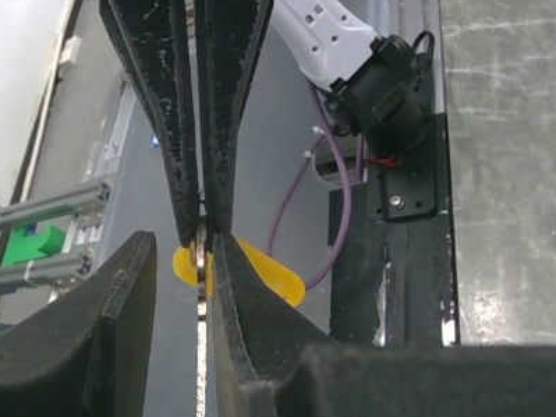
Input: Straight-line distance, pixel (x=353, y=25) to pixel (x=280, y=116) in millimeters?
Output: They're about 267 mm apart.
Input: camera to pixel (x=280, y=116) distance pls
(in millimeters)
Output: About 774 mm.
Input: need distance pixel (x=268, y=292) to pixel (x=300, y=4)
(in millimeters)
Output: ~436 mm
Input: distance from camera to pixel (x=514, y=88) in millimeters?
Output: That's 620 mm.
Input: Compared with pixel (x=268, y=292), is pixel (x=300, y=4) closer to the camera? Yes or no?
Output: No.
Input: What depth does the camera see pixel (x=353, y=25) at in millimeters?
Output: Roughly 516 mm.
